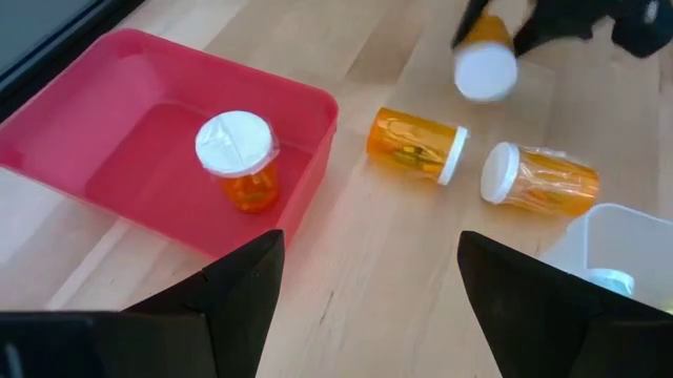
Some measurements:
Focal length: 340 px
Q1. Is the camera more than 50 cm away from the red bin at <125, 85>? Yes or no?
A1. no

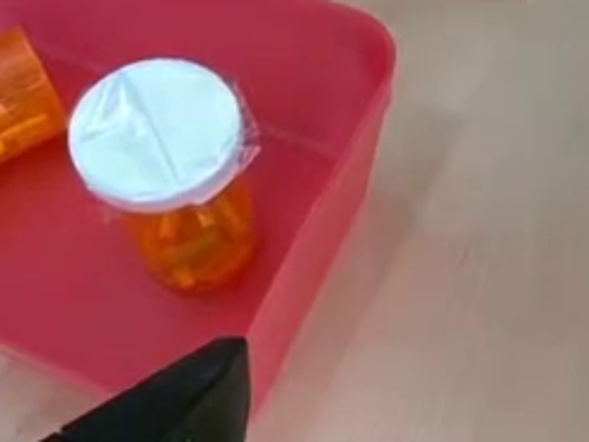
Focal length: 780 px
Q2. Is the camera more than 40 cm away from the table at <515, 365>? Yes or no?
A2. no

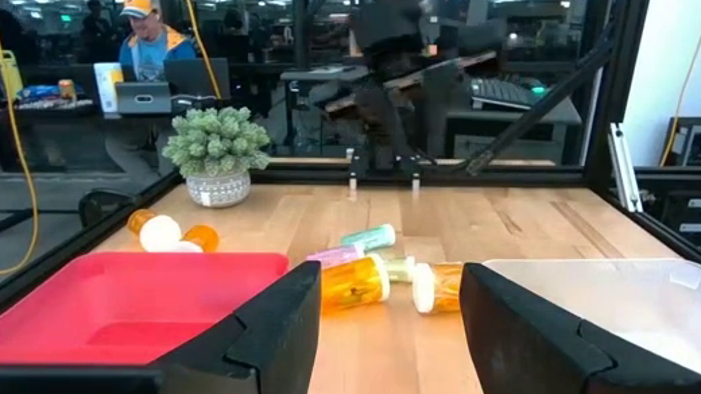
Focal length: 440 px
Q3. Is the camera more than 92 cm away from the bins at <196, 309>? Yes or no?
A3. no

